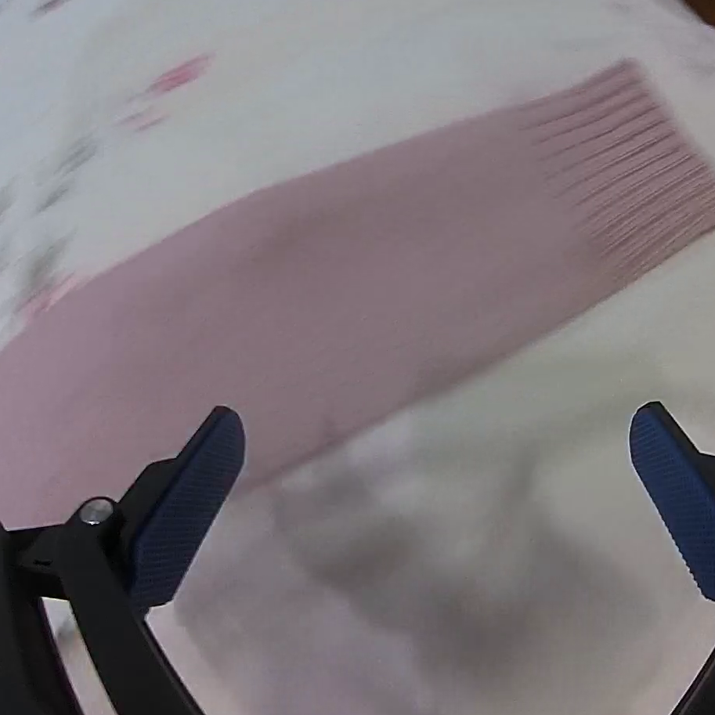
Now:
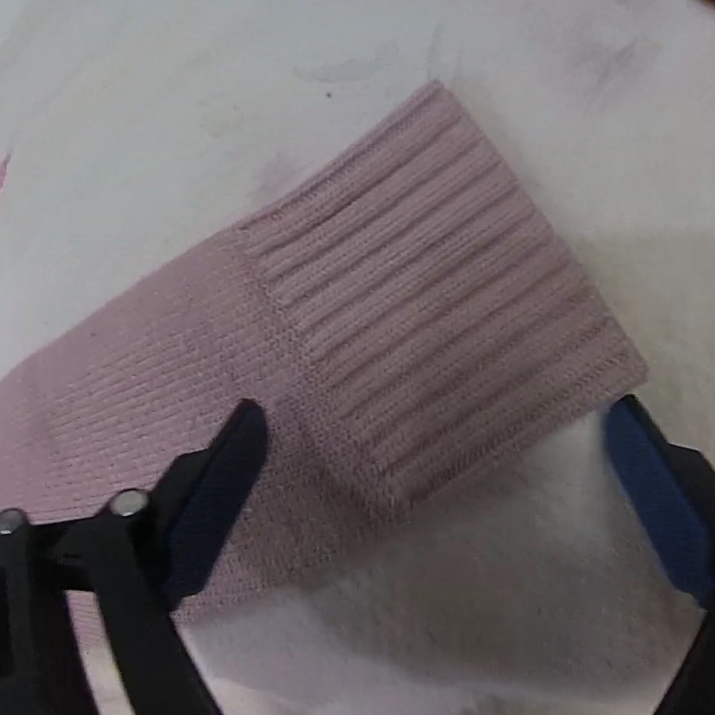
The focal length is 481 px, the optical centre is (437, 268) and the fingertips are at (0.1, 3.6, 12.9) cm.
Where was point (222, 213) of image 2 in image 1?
[495, 103]
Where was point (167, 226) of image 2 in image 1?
[446, 106]
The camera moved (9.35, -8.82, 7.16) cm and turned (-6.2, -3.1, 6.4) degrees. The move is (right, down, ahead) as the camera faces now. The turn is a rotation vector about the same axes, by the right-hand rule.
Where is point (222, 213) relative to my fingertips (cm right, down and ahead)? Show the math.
Match in image 1: (495, 103)
Lens distortion: noticeable, but triangulation still works here
With the camera's turn undone = (495, 103) rotated by (6.2, 3.1, -6.4) degrees = (502, 34)
Disparity in x = 502 − 222 = 280 px
Pixels from centre = 502 − 437 = 65 px
Depth = (focal length × move right − pixels from centre × move ahead) ÷ disparity = (481 × 9.35 − 65 × 7.16) ÷ 280 = (4497.35 − 465.4) ÷ 280 = 4031.95 ÷ 280 = 14.4 cm
Right of the camera ≈ -6.9 cm
Down from the camera ≈ -1.8 cm
Offset = (right, down, depth) − fingertips = (-6.9, -1.8, 14.4) − (0.1, 3.6, 12.9) = (-7.0, -5.4, 1.5) cm
Between the fingers? no
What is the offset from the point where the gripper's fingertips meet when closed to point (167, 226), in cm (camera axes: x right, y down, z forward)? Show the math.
Match in image 1: (446, 106)
Lens distortion: too large to triangulate
Depth by eye ≈ 14.0 cm
Right of the camera ≈ -8.9 cm
Down from the camera ≈ -1.4 cm
Offset = (right, down, depth) − fingertips = (-8.9, -1.4, 14.0) − (0.1, 3.6, 12.9) = (-9.0, -5.0, 1.1) cm
Between the fingers? no
